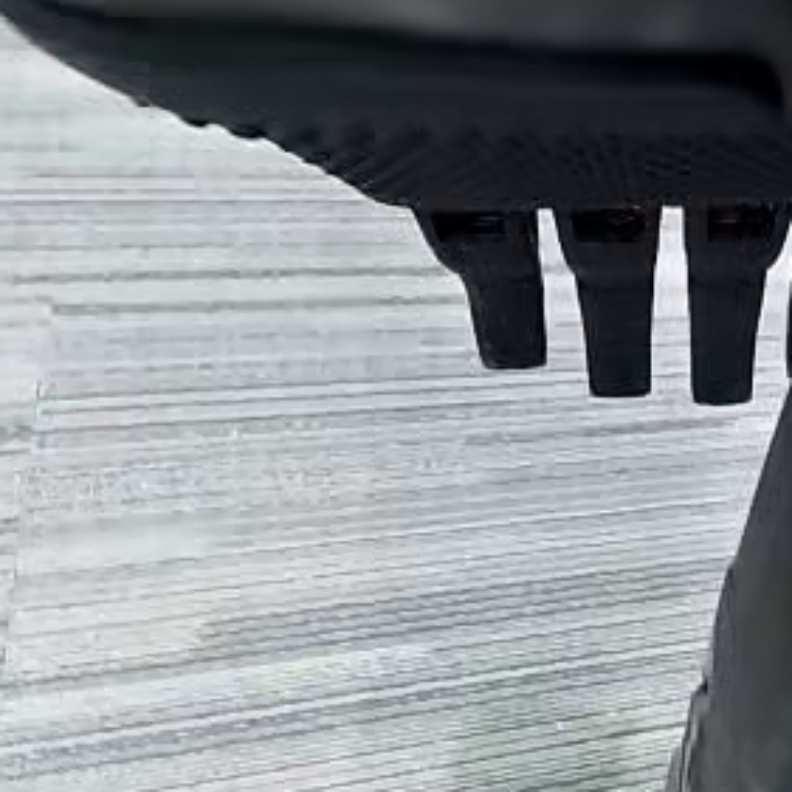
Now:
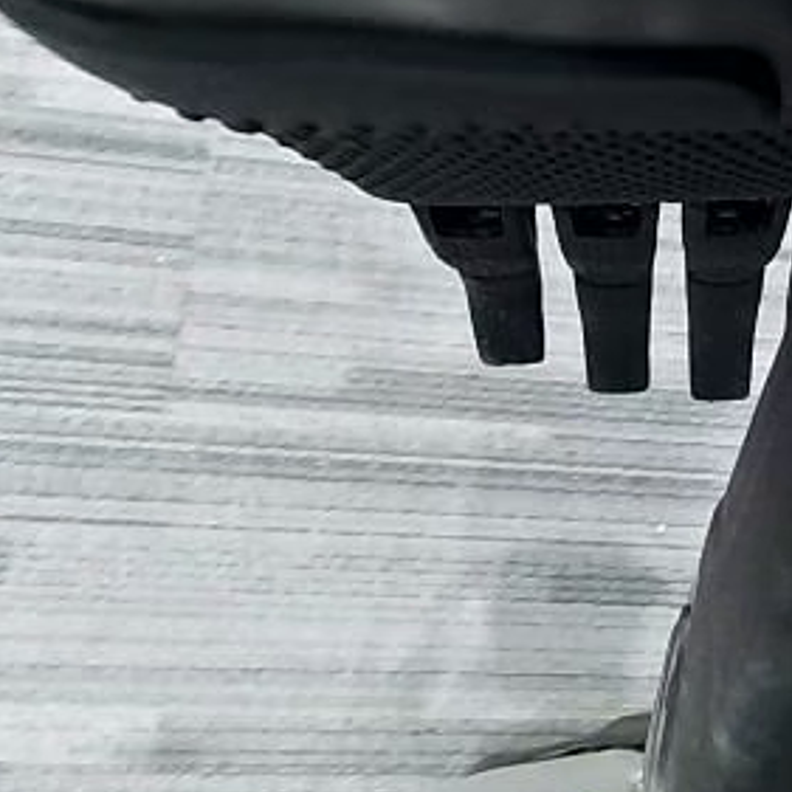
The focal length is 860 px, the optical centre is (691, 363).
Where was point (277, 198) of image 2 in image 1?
[114, 460]
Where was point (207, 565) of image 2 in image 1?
out of view
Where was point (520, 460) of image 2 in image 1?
[402, 687]
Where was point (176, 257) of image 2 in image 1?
[3, 541]
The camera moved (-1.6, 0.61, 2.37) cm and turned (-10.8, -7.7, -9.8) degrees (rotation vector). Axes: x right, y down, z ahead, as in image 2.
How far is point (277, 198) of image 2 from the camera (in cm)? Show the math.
In image 1: (114, 460)
Lens distortion: small
Corrected for the turn = (114, 460) rotated by (10.8, 7.7, 9.8) degrees = (271, 213)
Disparity in y = 213 - 198 = 15 px
Pixels from centre = 213 - 363 = -150 px
Depth = (focal length · move down - pixels from centre · move ahead) / disparity = (860 · 0.61 - (-150) · 2.37) / 15 = (524.6 - (-355.5)) / 15 = 880.1 / 15 = 58.7 cm
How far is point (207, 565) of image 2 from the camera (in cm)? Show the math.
In image 1: out of view, so can't triangulate
Depth by eye ≈ 51.6 cm
